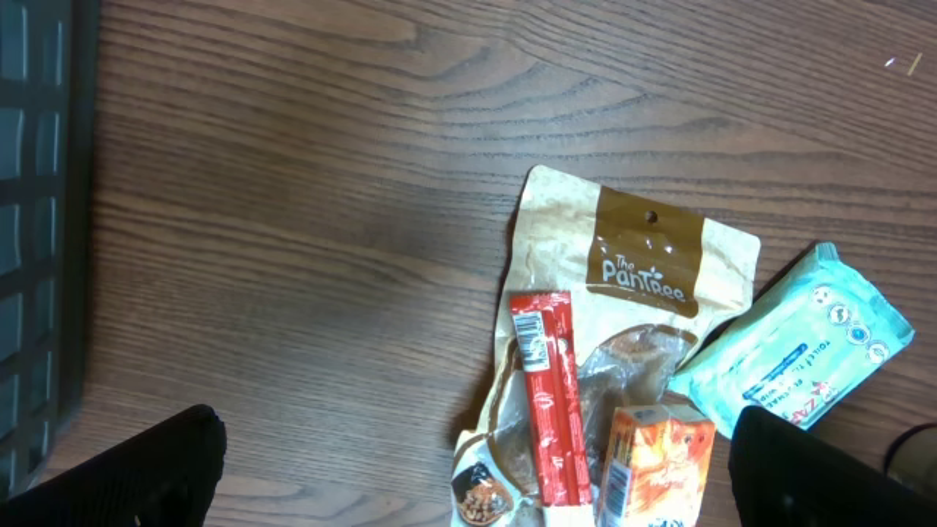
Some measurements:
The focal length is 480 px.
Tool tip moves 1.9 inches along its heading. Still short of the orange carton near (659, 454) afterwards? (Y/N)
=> Y
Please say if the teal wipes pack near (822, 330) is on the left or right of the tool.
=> right
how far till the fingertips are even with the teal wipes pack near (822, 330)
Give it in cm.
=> 17.4 centimeters
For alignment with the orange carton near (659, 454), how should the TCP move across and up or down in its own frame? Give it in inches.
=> 3.9 inches to the right; 5.0 inches down
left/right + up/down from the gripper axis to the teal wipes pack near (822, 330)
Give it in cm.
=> 21.8 centimeters to the right; 9.3 centimeters down
